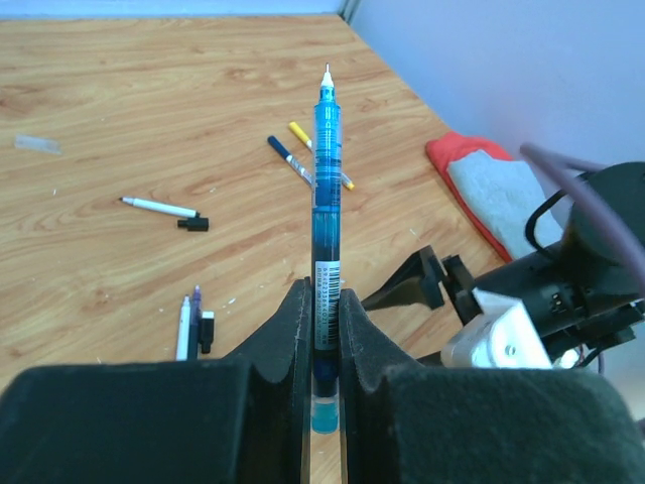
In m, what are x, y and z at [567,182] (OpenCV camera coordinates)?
(0.130, -0.035, 0.212)

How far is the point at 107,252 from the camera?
397mm

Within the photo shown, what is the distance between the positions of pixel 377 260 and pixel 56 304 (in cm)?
35.7

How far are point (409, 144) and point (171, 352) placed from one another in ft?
1.741

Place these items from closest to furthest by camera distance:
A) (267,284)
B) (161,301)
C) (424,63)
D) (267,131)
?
(161,301) < (267,284) < (267,131) < (424,63)

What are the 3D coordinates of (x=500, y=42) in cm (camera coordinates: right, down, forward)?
(31.8, -37.6, 72.1)

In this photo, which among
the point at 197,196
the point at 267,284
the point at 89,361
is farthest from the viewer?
the point at 197,196

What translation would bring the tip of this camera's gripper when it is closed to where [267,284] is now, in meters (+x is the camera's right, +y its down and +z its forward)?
(-0.068, 0.026, 0.295)

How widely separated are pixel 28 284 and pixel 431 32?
0.819 m

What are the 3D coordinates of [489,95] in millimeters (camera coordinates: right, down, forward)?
(316, -296, 769)

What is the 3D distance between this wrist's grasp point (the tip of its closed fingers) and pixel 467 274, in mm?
170

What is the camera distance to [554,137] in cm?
71.2

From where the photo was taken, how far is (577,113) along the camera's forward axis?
26.50 inches

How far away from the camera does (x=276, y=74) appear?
0.675 metres

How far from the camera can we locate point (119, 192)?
43.9 centimetres

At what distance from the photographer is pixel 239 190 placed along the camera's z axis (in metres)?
0.504

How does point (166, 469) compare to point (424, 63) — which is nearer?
point (166, 469)

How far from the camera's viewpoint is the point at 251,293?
1.413 feet

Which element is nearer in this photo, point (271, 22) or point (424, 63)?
point (271, 22)

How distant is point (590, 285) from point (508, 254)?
1.340 ft

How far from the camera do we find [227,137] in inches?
21.57

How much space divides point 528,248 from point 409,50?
0.516 metres

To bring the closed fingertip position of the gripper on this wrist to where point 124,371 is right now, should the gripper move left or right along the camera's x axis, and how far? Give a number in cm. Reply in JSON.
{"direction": "left", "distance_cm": 1.7}

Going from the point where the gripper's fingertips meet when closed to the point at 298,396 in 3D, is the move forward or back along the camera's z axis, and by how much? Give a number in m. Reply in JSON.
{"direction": "back", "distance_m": 0.059}

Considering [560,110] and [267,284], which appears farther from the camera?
[560,110]

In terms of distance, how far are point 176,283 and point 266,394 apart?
385mm

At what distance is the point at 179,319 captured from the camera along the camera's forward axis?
0.384 metres
